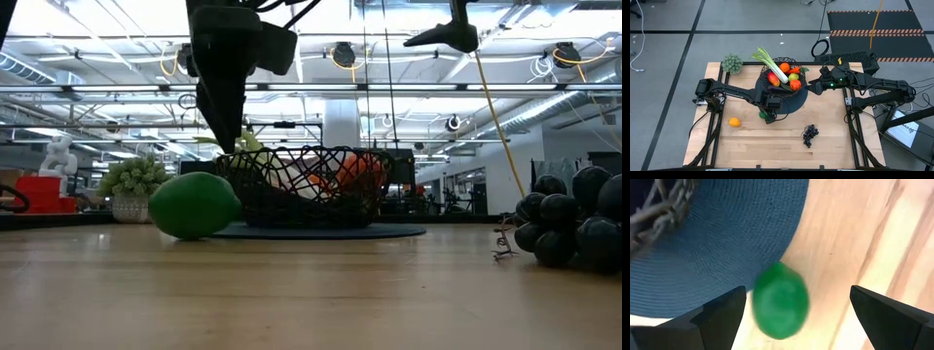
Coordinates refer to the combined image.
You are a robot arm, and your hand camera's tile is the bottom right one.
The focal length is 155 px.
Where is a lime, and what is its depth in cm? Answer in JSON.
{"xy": [780, 300], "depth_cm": 15.5}
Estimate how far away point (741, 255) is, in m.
0.196
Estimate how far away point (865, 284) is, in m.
0.207
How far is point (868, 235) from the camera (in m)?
0.195
